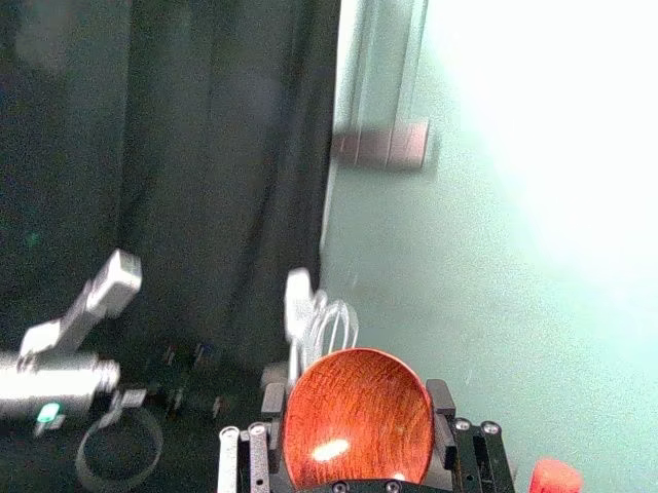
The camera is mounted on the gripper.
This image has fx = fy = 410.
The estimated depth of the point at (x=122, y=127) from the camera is 770 mm.
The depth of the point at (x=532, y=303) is 762 mm.
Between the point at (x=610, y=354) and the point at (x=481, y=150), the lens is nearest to the point at (x=610, y=354).
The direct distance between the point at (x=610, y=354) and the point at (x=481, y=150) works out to 441 mm.
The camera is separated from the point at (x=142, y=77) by 775 mm.
